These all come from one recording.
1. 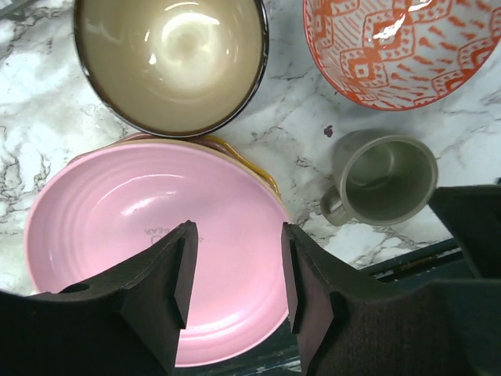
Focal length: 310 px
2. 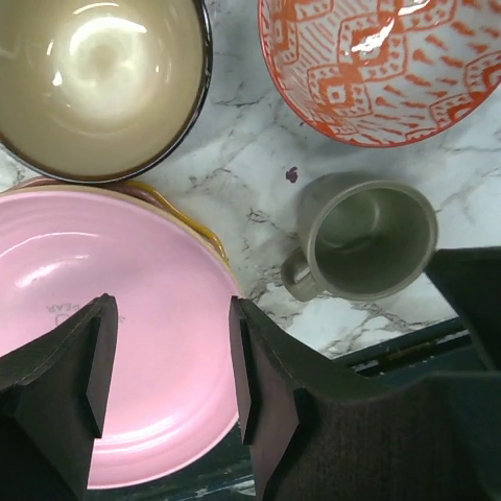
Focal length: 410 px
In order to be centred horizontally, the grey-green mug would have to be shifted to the left.
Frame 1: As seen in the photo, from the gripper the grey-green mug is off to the right.
